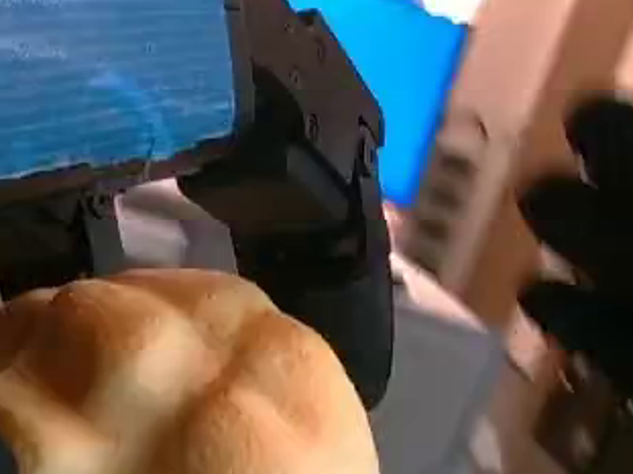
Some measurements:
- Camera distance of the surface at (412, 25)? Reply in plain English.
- 1.43 m, roughly.
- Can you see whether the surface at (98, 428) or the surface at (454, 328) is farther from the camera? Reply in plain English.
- I'd go with the surface at (454, 328).
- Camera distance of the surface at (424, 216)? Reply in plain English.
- Maybe 4.94 m.
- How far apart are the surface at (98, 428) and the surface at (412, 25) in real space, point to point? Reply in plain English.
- About 1.40 m, straight-line.
